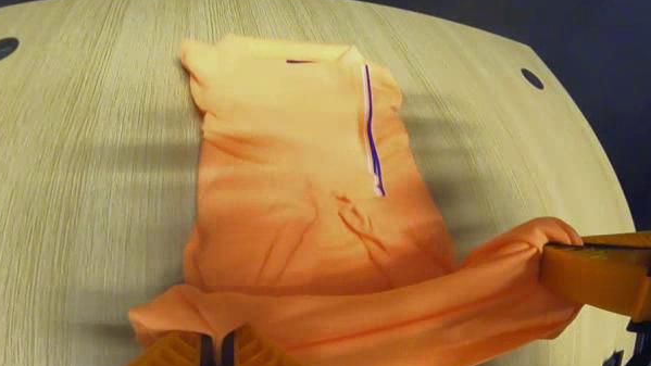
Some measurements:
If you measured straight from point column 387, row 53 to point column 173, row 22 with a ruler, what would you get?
28.7 centimetres

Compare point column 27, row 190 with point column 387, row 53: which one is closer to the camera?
point column 27, row 190

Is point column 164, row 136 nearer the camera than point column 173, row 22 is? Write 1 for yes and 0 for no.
1

